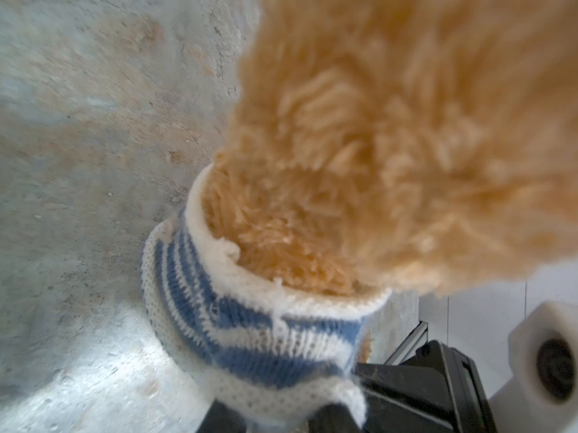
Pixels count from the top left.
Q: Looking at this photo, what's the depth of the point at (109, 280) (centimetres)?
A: 11.6 centimetres
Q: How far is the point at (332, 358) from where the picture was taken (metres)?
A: 0.069 metres
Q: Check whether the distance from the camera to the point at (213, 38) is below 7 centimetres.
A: no
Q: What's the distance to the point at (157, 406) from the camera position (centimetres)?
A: 13.0 centimetres
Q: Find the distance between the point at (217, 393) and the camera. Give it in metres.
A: 0.067 metres
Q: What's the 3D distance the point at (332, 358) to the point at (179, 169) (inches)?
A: 5.0 inches
